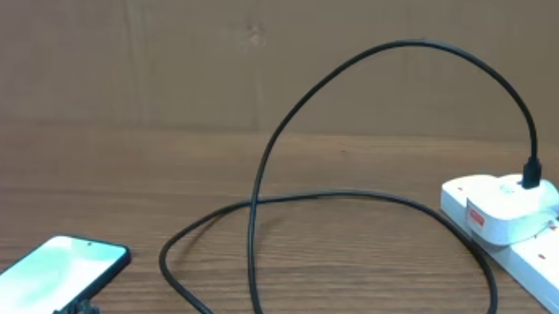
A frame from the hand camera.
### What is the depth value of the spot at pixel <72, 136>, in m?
about 0.673 meters

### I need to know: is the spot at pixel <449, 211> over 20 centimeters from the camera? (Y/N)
Y

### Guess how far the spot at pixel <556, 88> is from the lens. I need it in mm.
about 553 millimeters

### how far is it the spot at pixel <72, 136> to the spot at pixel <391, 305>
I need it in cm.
about 46.5 centimeters

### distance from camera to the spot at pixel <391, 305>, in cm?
about 36.2 centimeters

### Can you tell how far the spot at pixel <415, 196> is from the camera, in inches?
about 19.3 inches

